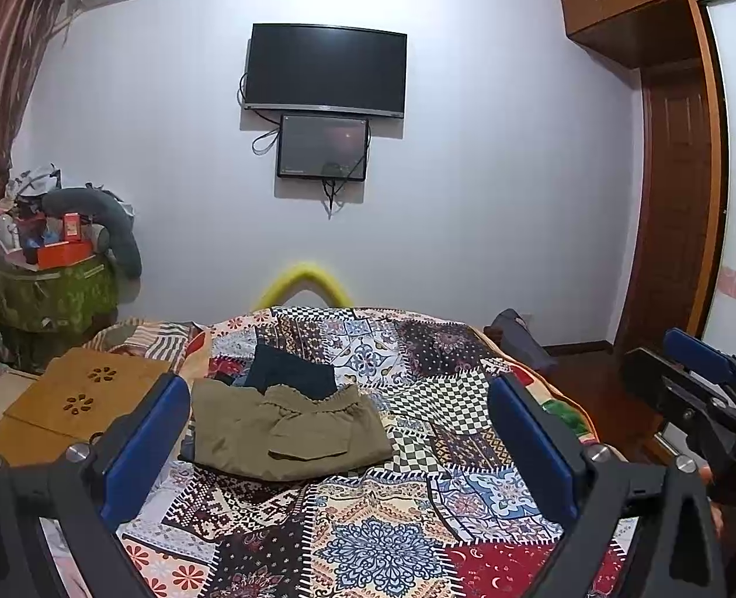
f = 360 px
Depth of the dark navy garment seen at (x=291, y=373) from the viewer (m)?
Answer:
0.708 m
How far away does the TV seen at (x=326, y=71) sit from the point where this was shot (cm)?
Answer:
134.4 cm
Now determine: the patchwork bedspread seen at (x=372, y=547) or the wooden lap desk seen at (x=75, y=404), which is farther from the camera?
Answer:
the wooden lap desk
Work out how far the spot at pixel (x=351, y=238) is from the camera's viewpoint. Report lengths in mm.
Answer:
1677 mm
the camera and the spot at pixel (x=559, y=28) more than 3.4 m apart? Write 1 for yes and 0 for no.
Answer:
0
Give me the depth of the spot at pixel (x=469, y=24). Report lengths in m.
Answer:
1.412 m
